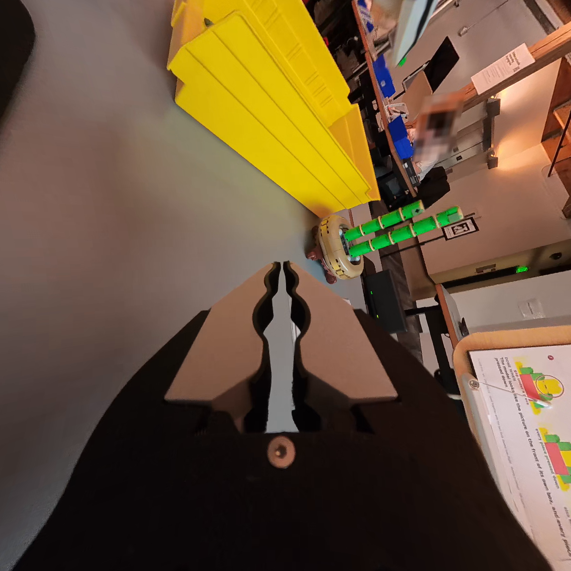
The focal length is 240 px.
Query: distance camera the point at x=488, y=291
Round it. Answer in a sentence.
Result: I'd say 3.7 m.
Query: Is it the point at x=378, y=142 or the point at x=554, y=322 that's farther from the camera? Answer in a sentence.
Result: My answer is the point at x=554, y=322.
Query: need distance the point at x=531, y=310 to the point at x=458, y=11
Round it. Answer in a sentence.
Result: It comes to 6.0 m.
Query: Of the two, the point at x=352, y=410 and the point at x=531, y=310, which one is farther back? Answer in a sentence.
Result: The point at x=531, y=310 lies farther out.
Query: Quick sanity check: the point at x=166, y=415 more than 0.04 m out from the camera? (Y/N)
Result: Y.
